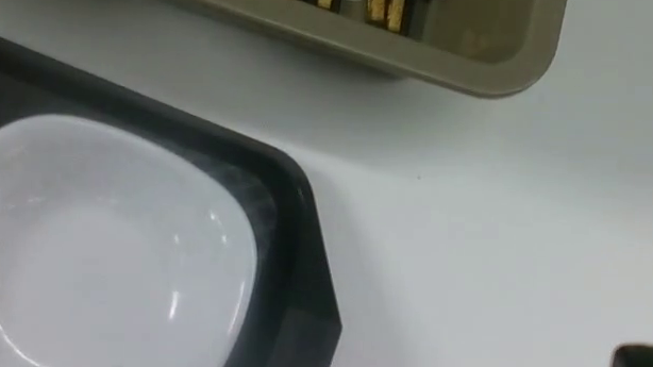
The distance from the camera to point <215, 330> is 40 cm.
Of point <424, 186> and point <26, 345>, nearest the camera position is point <26, 345>.
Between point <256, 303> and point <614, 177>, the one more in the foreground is point <256, 303>.
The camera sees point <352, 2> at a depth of 47 cm.
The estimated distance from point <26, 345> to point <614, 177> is 29 cm.
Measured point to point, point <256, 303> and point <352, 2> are 15 cm apart.
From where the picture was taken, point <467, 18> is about 45 cm away.
